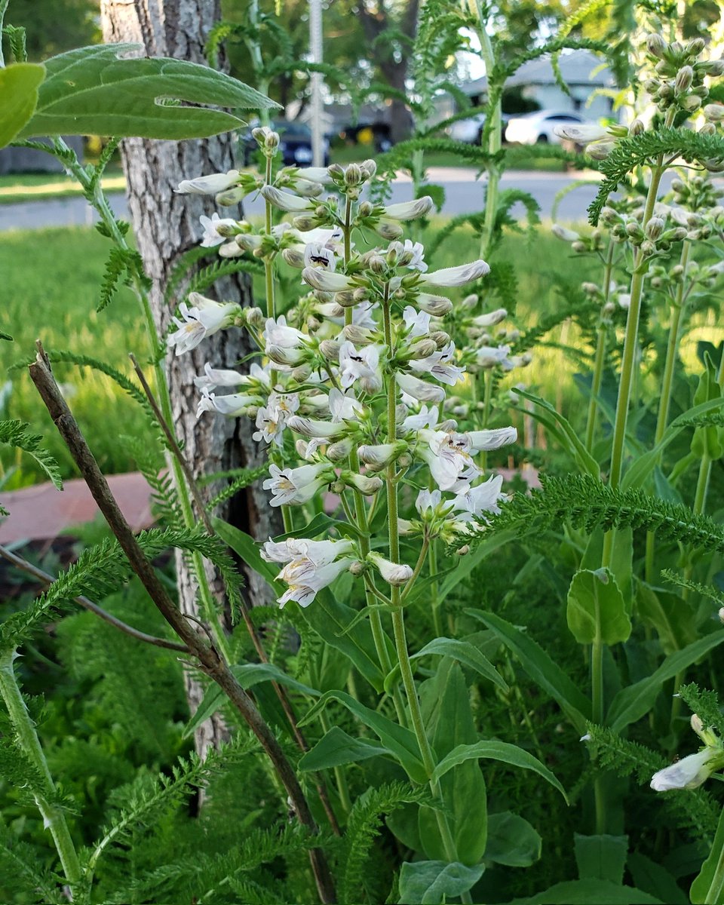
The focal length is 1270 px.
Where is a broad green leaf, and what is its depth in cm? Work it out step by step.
Location: (136, 96)
Endpoints: (38, 93), (275, 104)
Size in the image = √((275 − 38)² + (104 − 93)²) = 237 px
Real size ≈ 7.0 cm
Distance from the camera = focal length × real size ÷ size in the image = 1270 × 7.0 ÷ 237 = 37.5 cm
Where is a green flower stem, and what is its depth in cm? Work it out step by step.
Location: (400, 621)
Endpoints: (386, 296), (463, 897)
Size in the image = √((463 − 386)² + (897 − 296)²) = 606 px
Real size ≈ 26.3 cm
Distance from the camera = focal length × real size ÷ size in the image = 1270 × 26.3 ÷ 606 = 55.1 cm
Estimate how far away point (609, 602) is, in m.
0.632
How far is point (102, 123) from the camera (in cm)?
37.4
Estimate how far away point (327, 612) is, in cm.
58.5
